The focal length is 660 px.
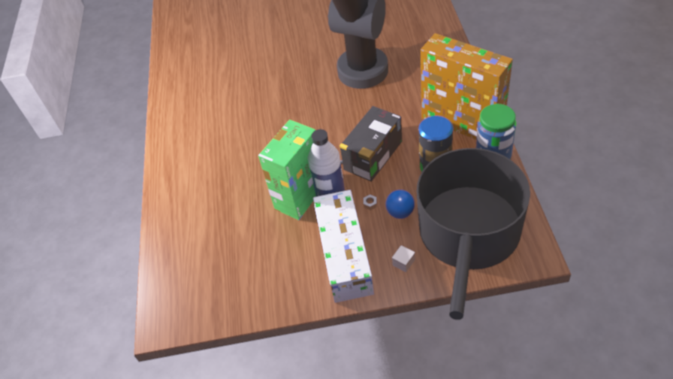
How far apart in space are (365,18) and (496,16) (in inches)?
61.01

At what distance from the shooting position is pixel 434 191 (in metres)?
1.301

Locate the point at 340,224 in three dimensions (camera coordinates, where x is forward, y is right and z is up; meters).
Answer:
(1.227, 0.008, -0.065)

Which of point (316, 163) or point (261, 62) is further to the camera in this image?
point (261, 62)

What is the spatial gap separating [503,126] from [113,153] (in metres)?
1.734

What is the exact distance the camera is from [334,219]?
48.65 inches

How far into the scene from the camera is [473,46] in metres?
1.301

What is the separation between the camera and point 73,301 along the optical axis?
6.935ft

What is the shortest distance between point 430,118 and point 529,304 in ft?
2.901

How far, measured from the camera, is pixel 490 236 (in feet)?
3.691

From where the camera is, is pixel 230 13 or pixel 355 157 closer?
pixel 355 157

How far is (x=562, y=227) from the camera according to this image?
6.844ft

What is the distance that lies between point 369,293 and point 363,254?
75mm

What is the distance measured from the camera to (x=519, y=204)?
48.98 inches

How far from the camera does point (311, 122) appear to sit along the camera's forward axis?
1.494 metres

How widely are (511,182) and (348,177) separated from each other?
334 mm

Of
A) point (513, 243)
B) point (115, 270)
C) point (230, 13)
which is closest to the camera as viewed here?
point (513, 243)

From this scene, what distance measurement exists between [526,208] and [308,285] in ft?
1.369

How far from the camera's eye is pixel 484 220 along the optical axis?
4.169 feet

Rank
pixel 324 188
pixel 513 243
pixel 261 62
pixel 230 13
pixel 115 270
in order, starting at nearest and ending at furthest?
pixel 513 243 → pixel 324 188 → pixel 261 62 → pixel 230 13 → pixel 115 270

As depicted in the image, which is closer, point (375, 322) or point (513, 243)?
point (513, 243)

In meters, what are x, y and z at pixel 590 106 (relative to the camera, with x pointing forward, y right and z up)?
(2.396, 0.922, 0.302)

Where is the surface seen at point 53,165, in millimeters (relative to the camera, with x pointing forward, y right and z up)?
(2512, -1078, 93)
